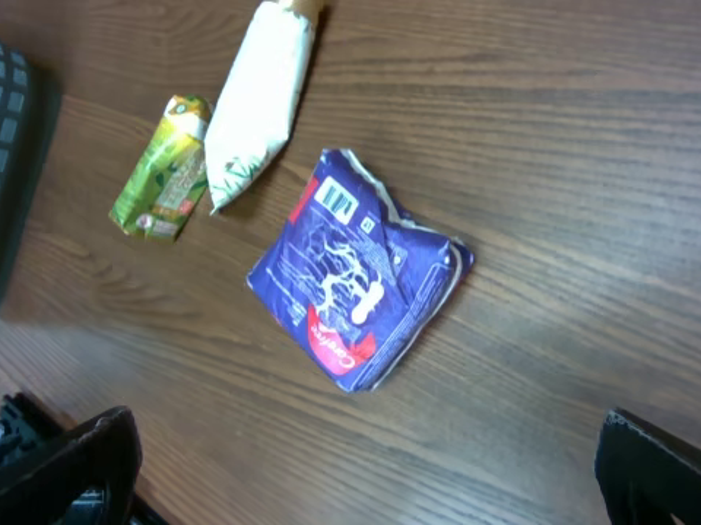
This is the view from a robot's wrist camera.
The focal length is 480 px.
Q: Does the barcode label appear on the right-hand side relative to the gripper? True or false?
A: false
Q: Is the purple packet positioned less than 31 cm from the arm's fingertips? True or false?
A: true
Q: If the end effector travels 10 cm straight along where it's pointed, does it stop short of the barcode label? True or false?
A: true
